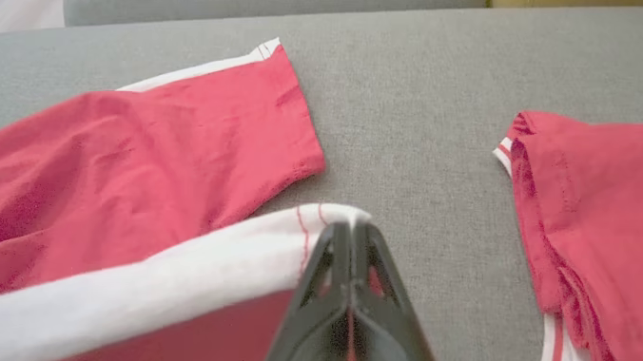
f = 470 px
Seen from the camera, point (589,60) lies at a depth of 32.9 centimetres.
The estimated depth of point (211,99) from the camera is 32.6 centimetres.
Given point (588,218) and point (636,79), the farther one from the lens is point (636,79).
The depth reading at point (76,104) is 30.9 centimetres.
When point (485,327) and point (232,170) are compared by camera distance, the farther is point (232,170).
